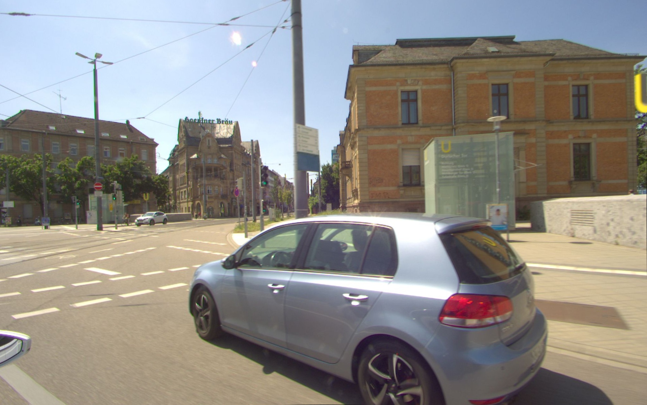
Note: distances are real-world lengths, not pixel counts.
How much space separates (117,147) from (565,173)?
72971mm

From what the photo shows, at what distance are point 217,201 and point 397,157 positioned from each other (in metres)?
62.8

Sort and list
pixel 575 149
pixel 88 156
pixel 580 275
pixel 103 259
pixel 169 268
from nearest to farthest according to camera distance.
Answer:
pixel 580 275
pixel 169 268
pixel 103 259
pixel 575 149
pixel 88 156

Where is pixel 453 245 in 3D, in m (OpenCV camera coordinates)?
(0.87, 0.24, 2.22)

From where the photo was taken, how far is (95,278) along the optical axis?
7.53m

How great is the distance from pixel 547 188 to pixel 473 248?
2555 cm

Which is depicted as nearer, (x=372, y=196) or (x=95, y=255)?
(x=95, y=255)

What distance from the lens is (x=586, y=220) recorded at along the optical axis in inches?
436

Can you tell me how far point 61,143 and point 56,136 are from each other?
1.50 meters

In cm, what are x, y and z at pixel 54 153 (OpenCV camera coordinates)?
(-4823, -943, 5911)

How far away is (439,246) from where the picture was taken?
2.27m

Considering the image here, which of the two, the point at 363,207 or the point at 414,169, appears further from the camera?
the point at 414,169

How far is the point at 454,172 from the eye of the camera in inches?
587

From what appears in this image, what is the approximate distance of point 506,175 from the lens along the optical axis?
1465 cm

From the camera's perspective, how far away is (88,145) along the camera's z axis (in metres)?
62.7

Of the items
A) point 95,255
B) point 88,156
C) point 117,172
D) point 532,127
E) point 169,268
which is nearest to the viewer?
point 169,268

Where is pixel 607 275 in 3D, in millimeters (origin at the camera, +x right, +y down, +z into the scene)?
(5502, 1235, 6412)

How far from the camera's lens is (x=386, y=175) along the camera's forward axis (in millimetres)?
23833

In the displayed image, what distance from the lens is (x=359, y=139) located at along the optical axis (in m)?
23.7

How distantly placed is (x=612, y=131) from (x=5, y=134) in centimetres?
8029

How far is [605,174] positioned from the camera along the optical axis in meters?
23.7

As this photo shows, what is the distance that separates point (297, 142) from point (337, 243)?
6.65 m
